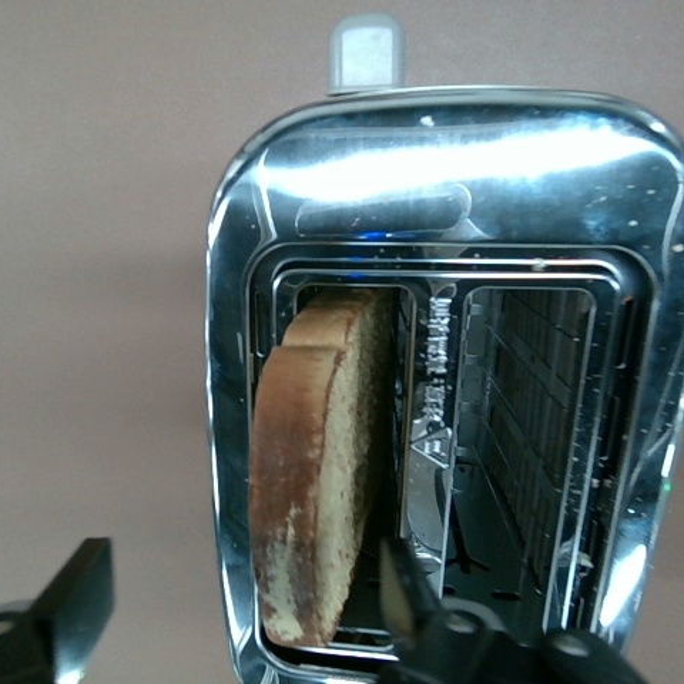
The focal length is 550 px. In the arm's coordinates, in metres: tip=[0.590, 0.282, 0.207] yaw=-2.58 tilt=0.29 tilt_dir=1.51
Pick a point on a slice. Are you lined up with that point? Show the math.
Slice: at (321, 419)
Where the gripper would land: (322, 338)
Offset right in the picture ≈ 0.021 m
Offset up in the picture ≈ 0.049 m (as if seen from straight overhead; perspective puts the point's pixel below the landing spot)
Picture right, in the arm's axes = (cos(yaw), sin(yaw)) = (cos(-2.58), sin(-2.58)) = (-0.846, -0.533)
Picture up, in the arm's axes = (-sin(yaw), cos(yaw)) = (0.533, -0.846)
Move = offset right * picture right + offset up * picture up = 0.021 * (-0.846, -0.533) + 0.049 * (0.533, -0.846) = (0.008, -0.053) m
Target = tip + move = (0.590, 0.282) + (0.008, -0.053) = (0.598, 0.229) m
Length of the move = sqrt(0.008^2 + (-0.053)^2) = 0.054 m
Lined up (within 0.02 m)? 0.054 >= 0.02, so no
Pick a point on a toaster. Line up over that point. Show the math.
Toaster: at (532, 224)
Where the gripper would land: (322, 338)
Offset right in the picture ≈ 0.078 m
Offset up in the picture ≈ 0.094 m
Picture right, in the arm's axes = (cos(yaw), sin(yaw)) = (cos(-2.58), sin(-2.58)) = (-0.846, -0.533)
Picture up, in the arm's axes = (-sin(yaw), cos(yaw)) = (0.533, -0.846)
Move = offset right * picture right + offset up * picture up = 0.078 * (-0.846, -0.533) + 0.094 * (0.533, -0.846) = (-0.016, -0.121) m
Target = tip + move = (0.590, 0.282) + (-0.016, -0.121) = (0.574, 0.161) m
Length of the move = sqrt((-0.016)^2 + (-0.121)^2) = 0.122 m
Lined up before moving (within 0.02 m)? 0.122 >= 0.02, so no
